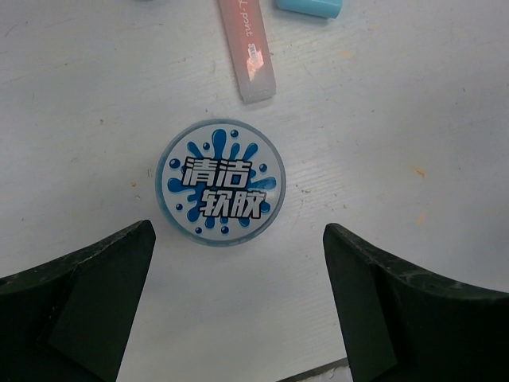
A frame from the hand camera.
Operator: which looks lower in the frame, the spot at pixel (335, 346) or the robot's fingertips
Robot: The spot at pixel (335, 346)
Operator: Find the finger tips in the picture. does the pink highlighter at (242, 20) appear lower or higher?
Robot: Higher
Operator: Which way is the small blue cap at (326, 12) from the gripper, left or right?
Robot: Right
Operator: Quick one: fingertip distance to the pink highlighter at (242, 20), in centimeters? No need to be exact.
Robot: Approx. 13 centimeters
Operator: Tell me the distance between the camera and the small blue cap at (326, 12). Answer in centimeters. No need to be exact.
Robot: Approx. 19 centimeters
